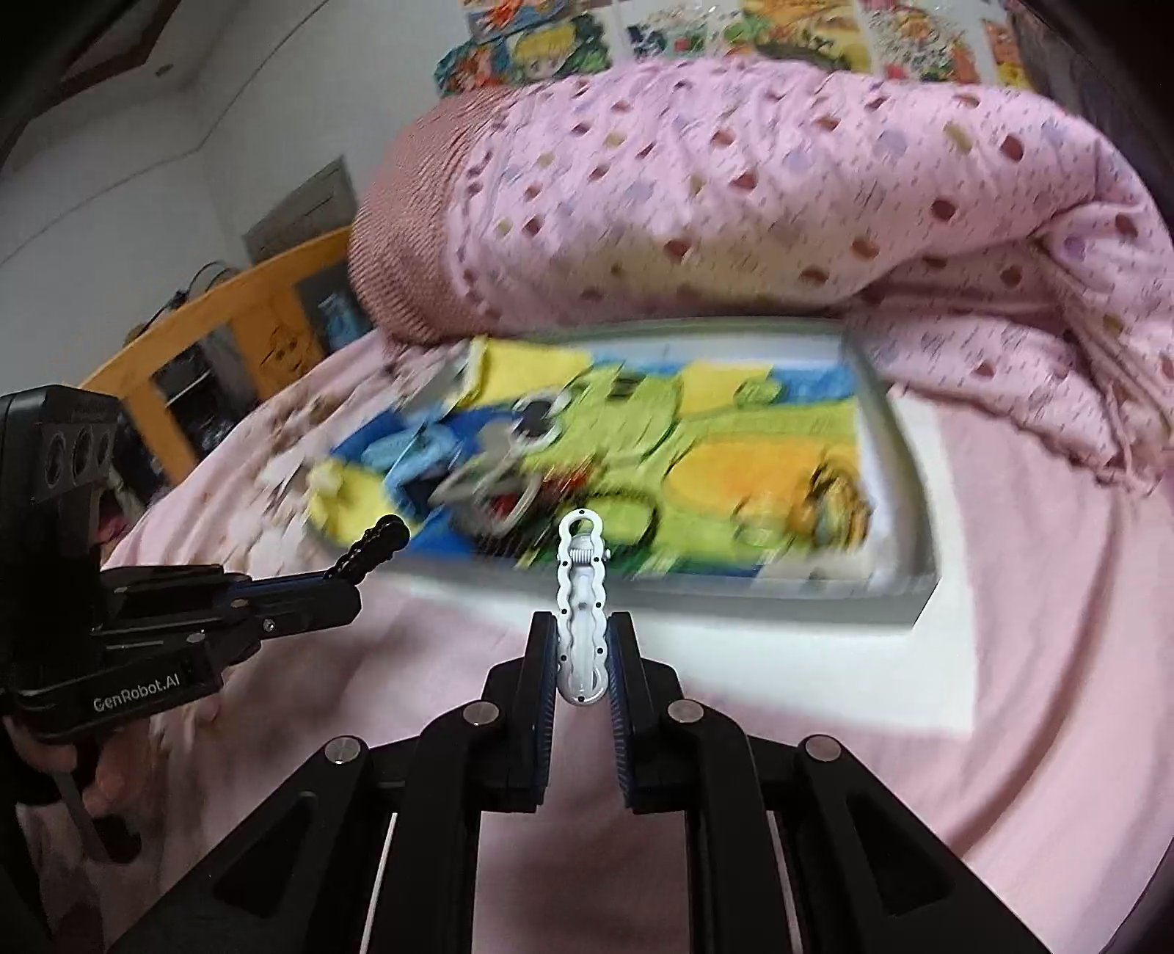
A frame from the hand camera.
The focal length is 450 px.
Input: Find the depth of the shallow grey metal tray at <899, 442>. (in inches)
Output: 7.5 in
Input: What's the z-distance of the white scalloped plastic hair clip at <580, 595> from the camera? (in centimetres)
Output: 12.5 cm
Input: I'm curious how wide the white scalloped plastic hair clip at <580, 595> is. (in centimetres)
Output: 1.3 cm
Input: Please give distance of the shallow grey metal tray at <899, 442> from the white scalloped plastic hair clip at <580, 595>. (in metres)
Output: 0.189 m
